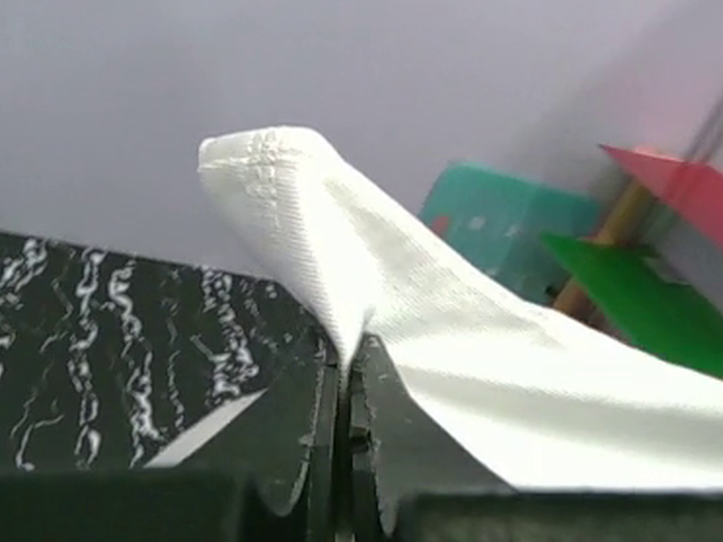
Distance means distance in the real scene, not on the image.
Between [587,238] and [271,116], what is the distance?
56.2 cm

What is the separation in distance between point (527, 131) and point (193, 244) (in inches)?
19.41

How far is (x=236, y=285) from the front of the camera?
1.058 m

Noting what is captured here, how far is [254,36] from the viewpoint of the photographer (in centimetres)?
88.7

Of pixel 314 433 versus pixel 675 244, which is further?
pixel 675 244

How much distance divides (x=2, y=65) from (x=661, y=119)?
2.934 ft

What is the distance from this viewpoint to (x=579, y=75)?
1039 millimetres

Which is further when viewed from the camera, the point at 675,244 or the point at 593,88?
the point at 675,244

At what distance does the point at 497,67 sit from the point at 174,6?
1.389ft

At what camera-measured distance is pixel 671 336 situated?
0.987 m

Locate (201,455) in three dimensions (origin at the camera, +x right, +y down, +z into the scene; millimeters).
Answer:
(-18, 20, 84)

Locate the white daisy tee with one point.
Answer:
[511, 351]

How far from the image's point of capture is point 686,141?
1.159m

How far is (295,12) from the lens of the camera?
88.2cm

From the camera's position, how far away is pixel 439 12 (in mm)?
931

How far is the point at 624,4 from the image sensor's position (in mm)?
992

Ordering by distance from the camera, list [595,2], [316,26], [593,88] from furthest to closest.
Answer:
[593,88], [595,2], [316,26]

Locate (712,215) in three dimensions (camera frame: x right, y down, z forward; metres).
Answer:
(0.442, -0.070, 0.953)
